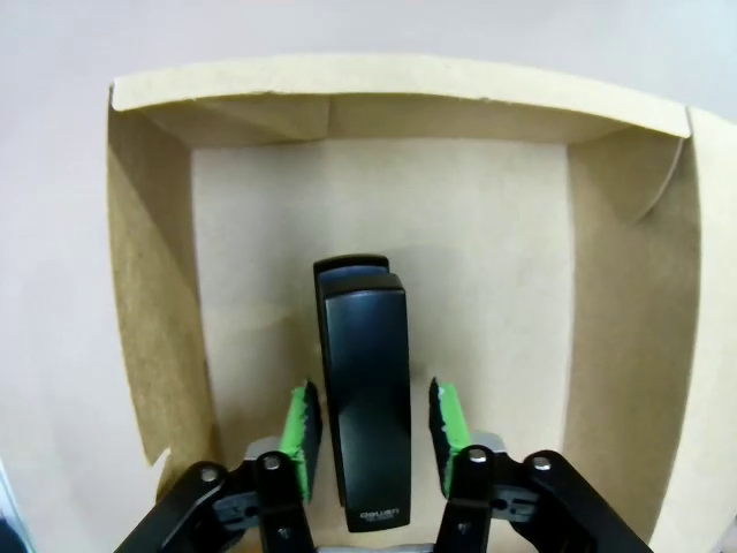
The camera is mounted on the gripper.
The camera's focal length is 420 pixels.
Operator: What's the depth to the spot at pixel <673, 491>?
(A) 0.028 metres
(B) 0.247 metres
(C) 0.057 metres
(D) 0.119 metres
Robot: D
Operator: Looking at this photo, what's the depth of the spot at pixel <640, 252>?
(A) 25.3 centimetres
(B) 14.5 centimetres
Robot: B
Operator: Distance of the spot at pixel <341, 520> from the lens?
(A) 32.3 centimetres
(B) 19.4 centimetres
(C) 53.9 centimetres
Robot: B
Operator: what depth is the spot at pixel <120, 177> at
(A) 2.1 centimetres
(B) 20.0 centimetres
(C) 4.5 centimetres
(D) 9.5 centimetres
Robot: D
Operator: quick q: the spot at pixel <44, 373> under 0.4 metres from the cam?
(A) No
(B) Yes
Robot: B
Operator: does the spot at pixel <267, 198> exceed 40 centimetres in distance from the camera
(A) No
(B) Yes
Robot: A
